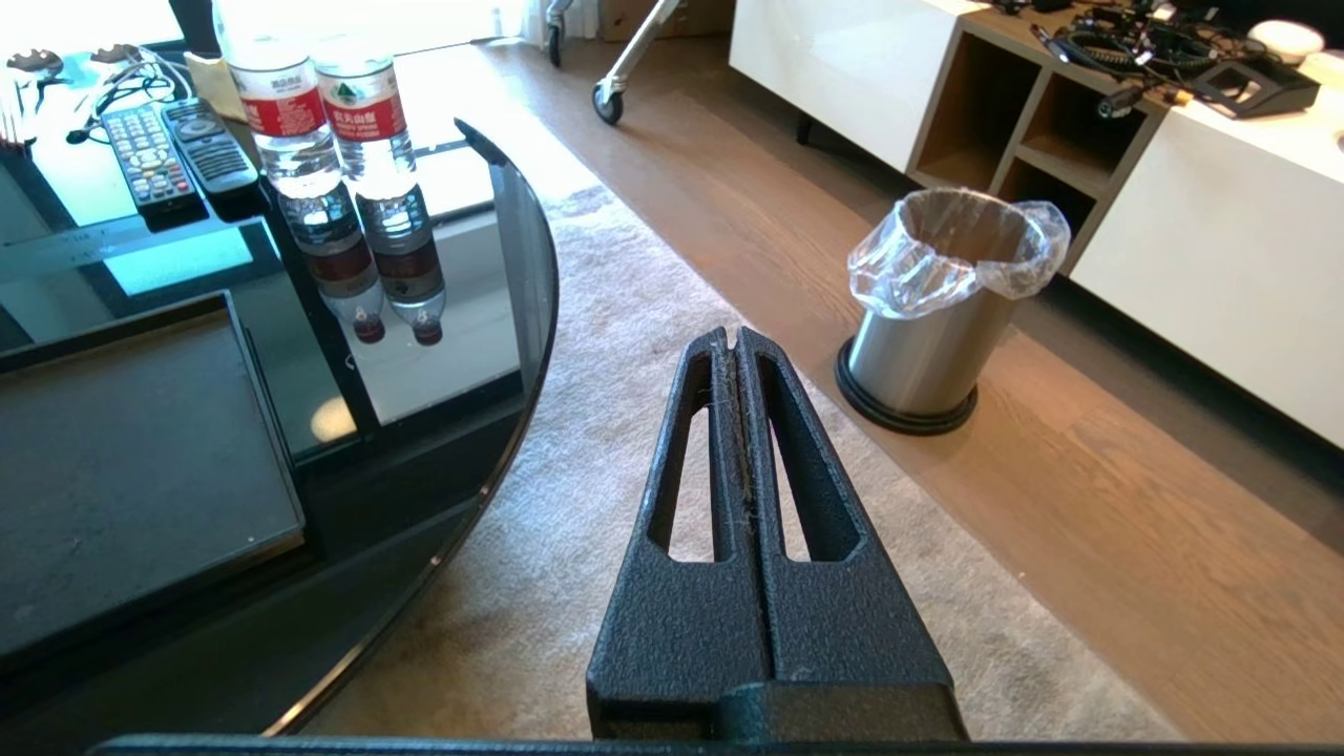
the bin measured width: 229 mm
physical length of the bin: 361 mm
